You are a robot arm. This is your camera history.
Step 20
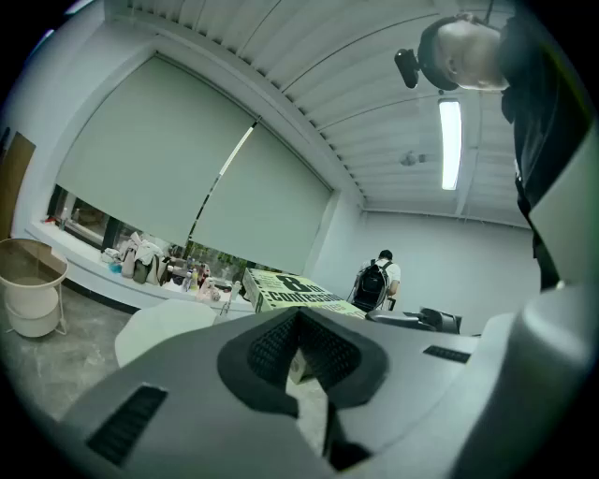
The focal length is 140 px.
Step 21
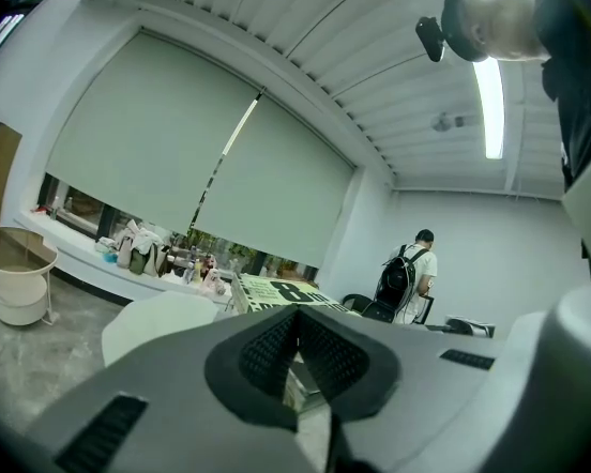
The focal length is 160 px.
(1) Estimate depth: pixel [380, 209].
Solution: 8.7 ft.
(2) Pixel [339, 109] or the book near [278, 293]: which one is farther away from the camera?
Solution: Pixel [339, 109].
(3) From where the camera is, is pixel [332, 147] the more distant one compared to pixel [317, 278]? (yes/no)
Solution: No.
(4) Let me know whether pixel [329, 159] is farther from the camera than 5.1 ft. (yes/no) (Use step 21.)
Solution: Yes.
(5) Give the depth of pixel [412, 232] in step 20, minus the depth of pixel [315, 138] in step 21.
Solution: 1.5 ft.
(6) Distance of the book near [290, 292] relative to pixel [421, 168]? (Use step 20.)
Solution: 8.3 ft.
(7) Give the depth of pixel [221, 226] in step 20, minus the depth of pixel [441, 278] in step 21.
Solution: -1.4 ft.
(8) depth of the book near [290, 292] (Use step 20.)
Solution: 0.8 ft.
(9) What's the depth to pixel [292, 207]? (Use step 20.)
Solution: 6.8 ft.
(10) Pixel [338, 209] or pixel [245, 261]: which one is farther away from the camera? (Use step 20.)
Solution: Pixel [338, 209].
